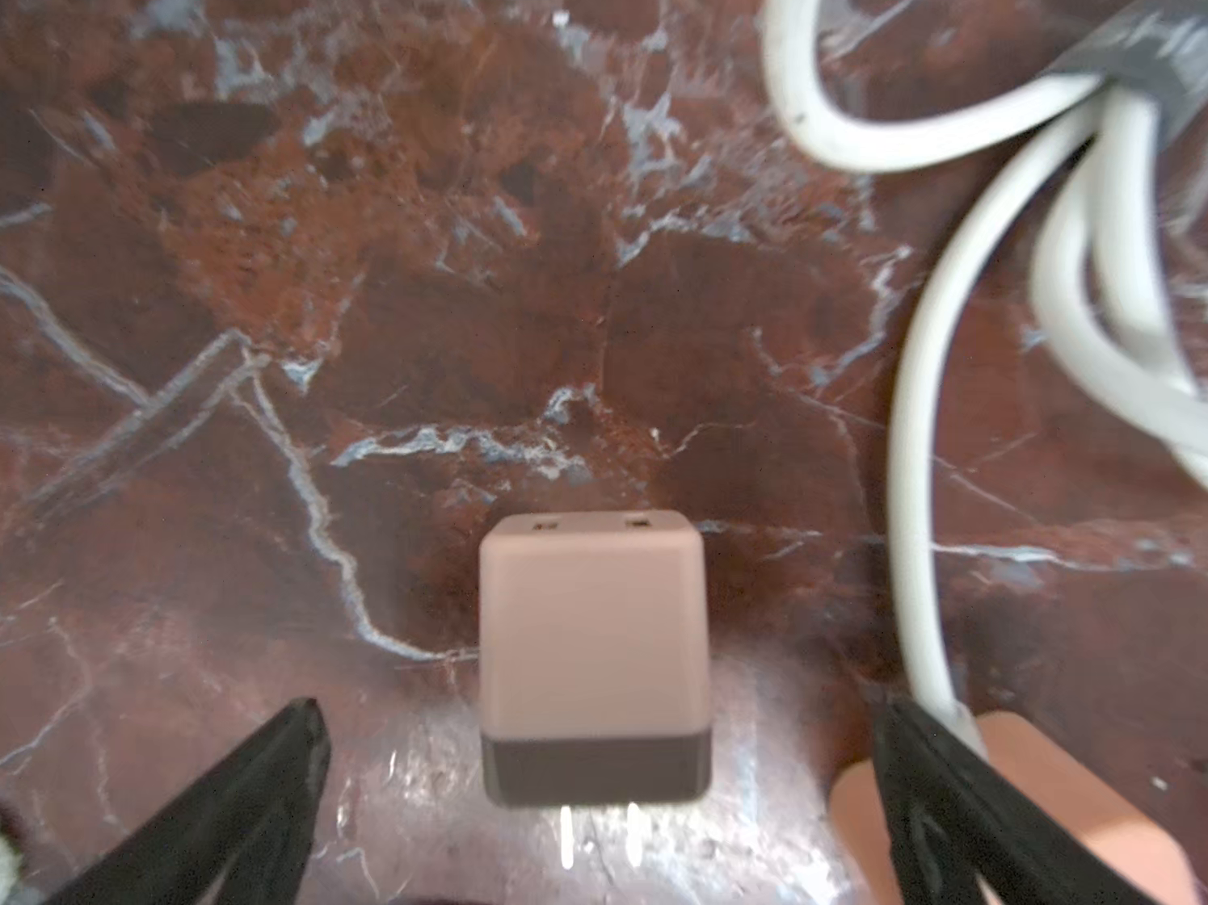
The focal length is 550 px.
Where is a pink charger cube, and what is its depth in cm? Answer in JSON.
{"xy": [593, 649], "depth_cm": 9.5}
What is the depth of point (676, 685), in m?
0.09
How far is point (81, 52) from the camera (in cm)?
11.5
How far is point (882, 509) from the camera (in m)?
0.12
